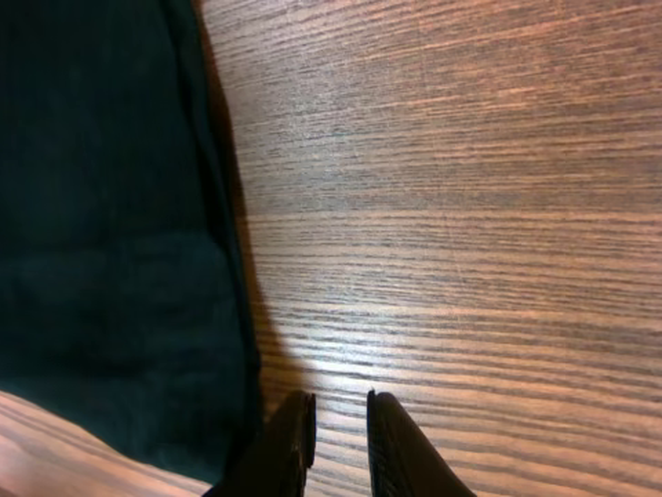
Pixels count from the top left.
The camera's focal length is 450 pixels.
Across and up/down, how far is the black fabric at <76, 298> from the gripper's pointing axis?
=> 14.5 centimeters left / 5.6 centimeters down.
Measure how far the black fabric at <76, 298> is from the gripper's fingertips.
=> Approx. 20.7 centimeters.
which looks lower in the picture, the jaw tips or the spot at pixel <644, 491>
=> The spot at pixel <644, 491>.
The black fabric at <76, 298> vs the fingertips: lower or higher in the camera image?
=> Higher.
